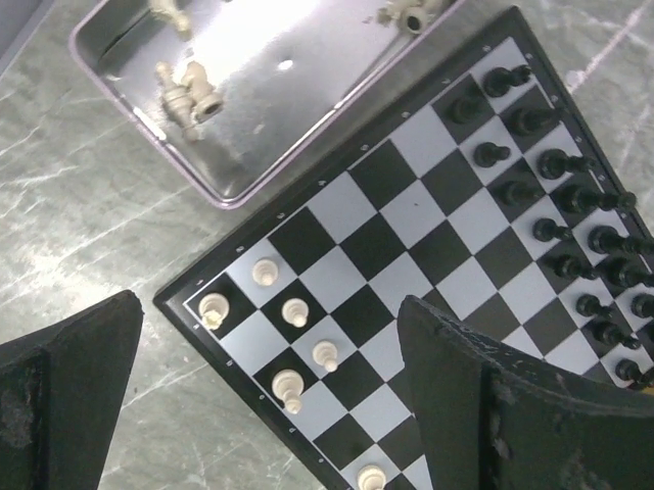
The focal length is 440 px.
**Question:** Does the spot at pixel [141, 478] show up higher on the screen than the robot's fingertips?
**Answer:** no

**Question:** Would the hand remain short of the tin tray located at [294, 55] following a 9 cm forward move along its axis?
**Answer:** yes

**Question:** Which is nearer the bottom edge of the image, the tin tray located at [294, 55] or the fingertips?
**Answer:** the fingertips

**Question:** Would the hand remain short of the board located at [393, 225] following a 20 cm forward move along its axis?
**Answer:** no

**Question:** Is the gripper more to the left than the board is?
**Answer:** yes

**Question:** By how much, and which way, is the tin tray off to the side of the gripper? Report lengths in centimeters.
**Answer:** right by 1.0 cm

